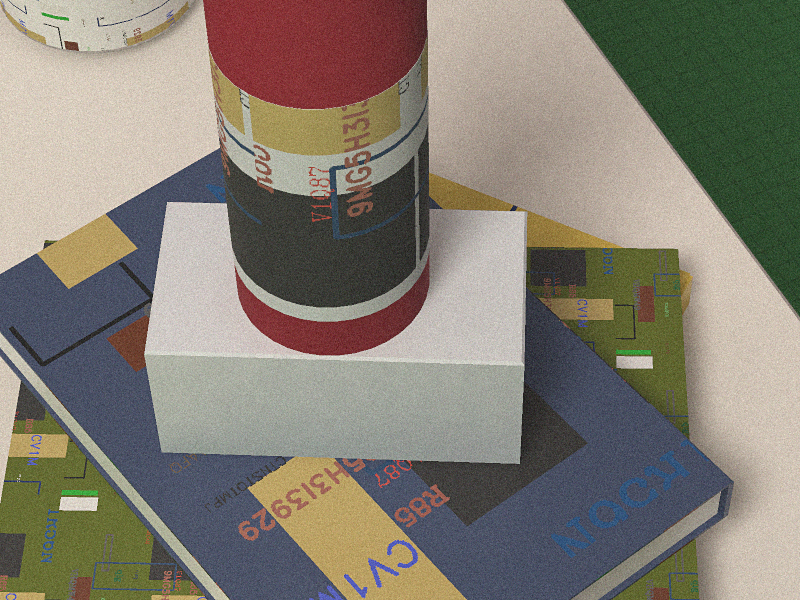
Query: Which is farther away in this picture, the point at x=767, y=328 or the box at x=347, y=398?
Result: The point at x=767, y=328, I'd say.
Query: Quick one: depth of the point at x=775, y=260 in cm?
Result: 167.9 cm from the camera.
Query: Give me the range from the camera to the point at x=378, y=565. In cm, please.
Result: It's roughly 60.7 cm from the lens.
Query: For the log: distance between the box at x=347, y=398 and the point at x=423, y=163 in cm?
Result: 8.0 cm
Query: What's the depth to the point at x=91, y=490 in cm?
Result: Around 64.6 cm.
